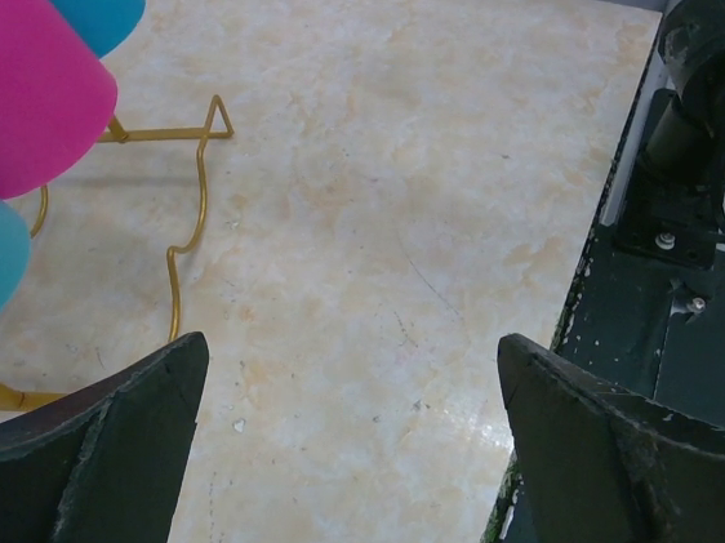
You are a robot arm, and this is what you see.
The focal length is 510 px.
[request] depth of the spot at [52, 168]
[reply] approximately 200 mm
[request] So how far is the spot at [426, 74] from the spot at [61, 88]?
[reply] approximately 399 mm
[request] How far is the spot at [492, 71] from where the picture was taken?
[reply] approximately 519 mm
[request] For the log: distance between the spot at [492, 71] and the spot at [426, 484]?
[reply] approximately 408 mm
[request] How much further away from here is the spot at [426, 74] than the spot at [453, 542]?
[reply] approximately 236 mm
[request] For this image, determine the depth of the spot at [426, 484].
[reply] approximately 303 mm
